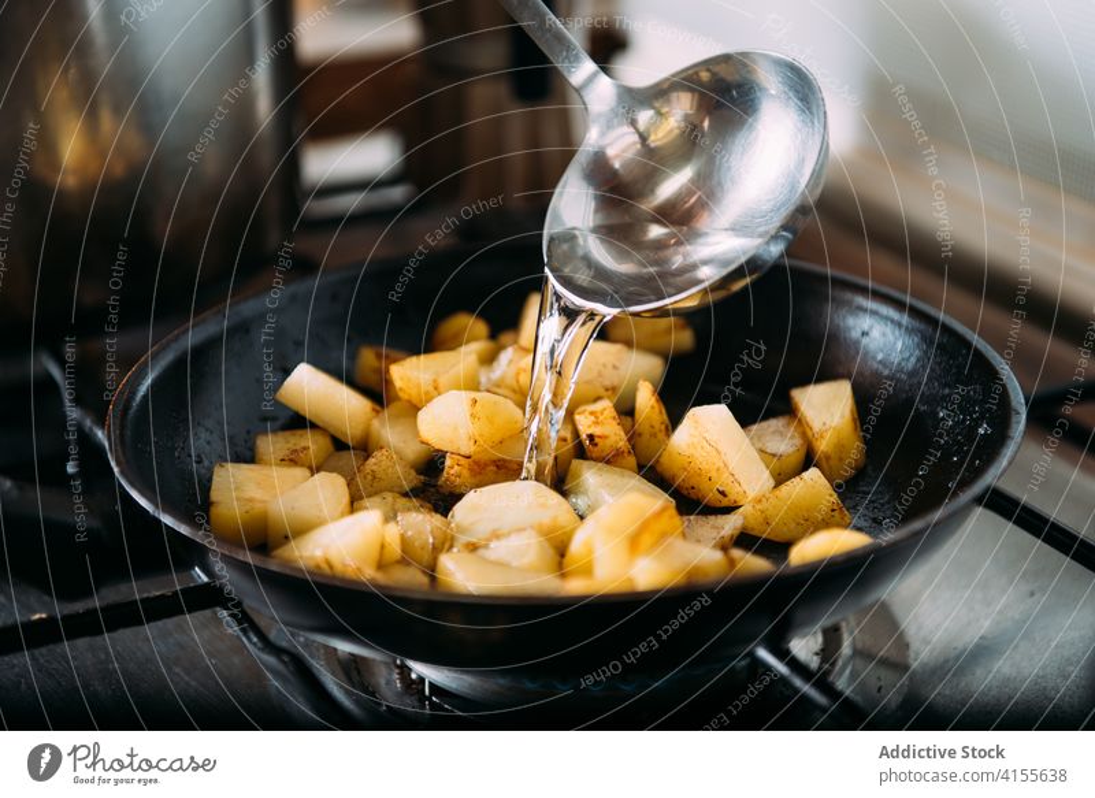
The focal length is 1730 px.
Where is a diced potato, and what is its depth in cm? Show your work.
Location: (512, 513)
Opposite edges: (449, 516), (574, 512)
Apparent size = √((574 − 449)² + (516 − 512)²) = 125 px
Actual size ≈ 3.6 cm
Depth = focal length × actual size / apparent size = 1730 × 3.6 / 125 = 49.8 cm
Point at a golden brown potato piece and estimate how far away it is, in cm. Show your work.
Location: (794, 509)
Opposite edges: (742, 522), (839, 498)
Apparent size = √((839 − 742)² + (522 − 498)²) = 100 px
Actual size ≈ 3.0 cm
Depth = focal length × actual size / apparent size = 1730 × 3.0 / 100 = 51.9 cm
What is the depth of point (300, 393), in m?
0.56
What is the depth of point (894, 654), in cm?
50.8
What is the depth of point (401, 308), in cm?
62.0
